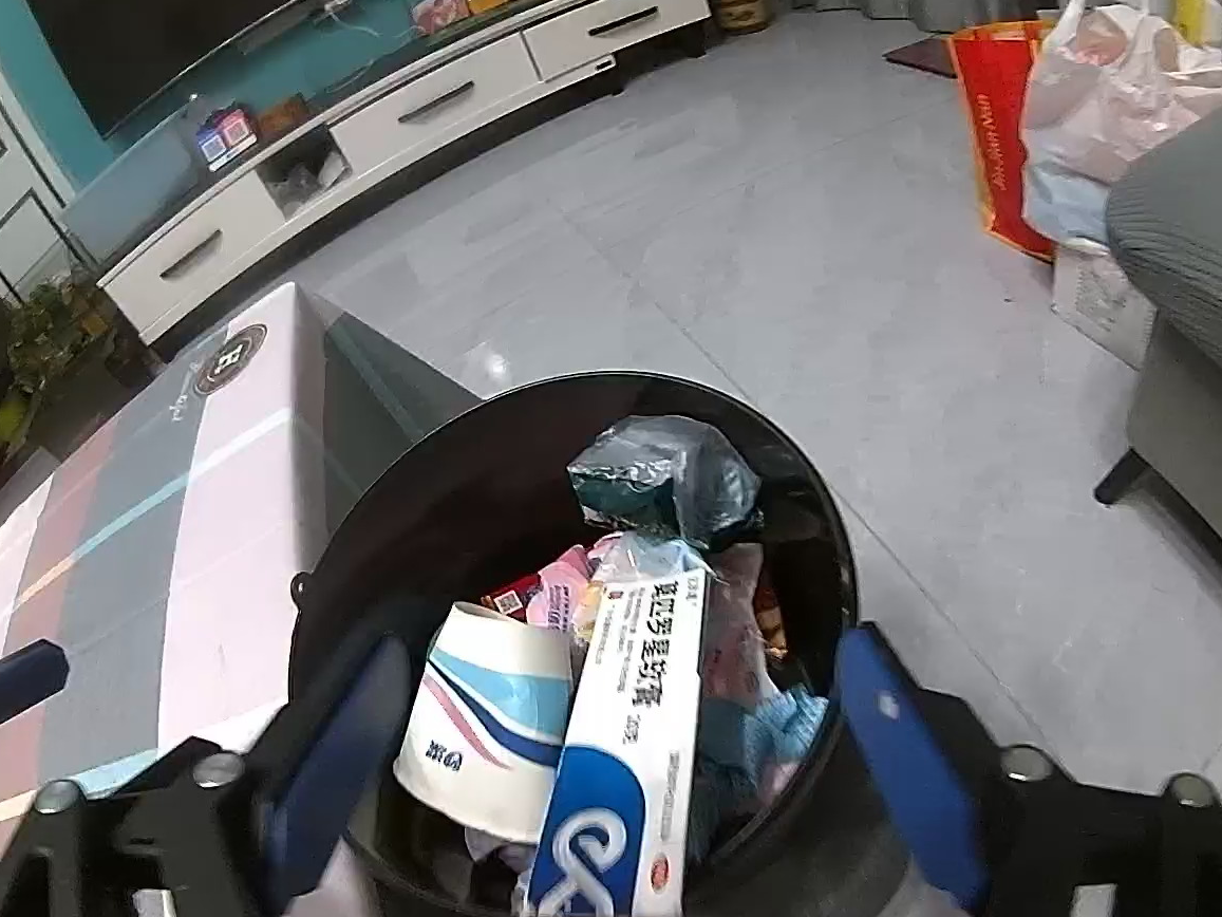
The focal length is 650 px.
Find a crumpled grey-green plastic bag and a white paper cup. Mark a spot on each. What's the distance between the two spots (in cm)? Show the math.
Crumpled grey-green plastic bag: at (664, 480), depth ≈ 24.0 cm
White paper cup: at (490, 717), depth ≈ 23.0 cm
Difference in the image plane ≈ 11.2 cm
Depth difference = 24.0 - 23.0 = 1.0 cm
Total distance = sqrt(difference in the image plane^2 + depth difference^2) = sqrt(11.2^2 + 1.0^2) = 11.2 cm
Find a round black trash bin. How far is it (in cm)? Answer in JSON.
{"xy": [839, 538], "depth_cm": 19.7}
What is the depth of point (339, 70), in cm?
157.8
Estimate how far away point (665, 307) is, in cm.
100.2
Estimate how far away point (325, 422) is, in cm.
40.8
